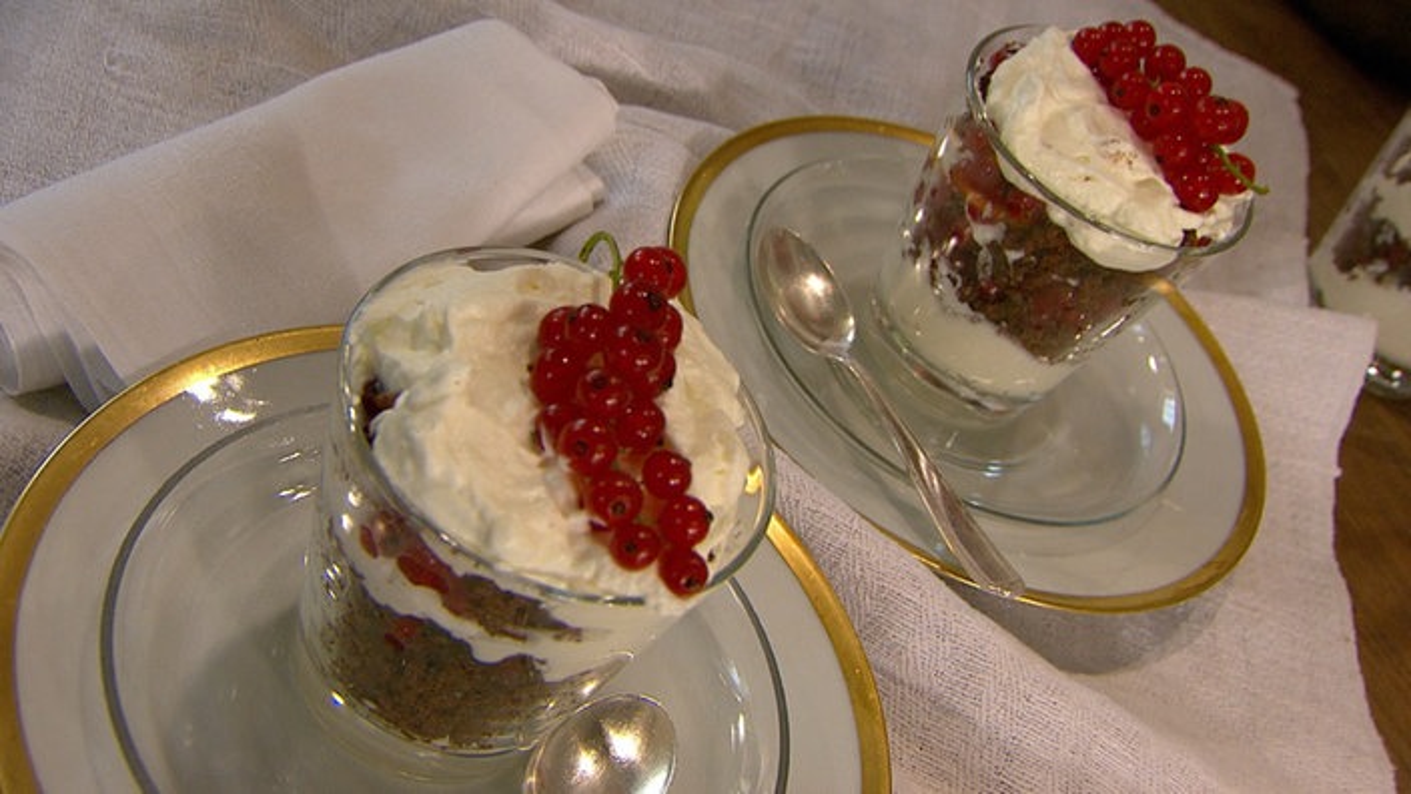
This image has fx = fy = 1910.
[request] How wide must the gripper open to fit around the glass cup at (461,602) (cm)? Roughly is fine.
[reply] 9 cm.
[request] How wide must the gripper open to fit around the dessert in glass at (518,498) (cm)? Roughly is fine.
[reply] 8 cm.
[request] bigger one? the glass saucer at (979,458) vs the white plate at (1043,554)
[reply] The white plate.
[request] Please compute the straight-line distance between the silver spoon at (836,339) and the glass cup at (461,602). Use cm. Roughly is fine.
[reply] 18 cm.
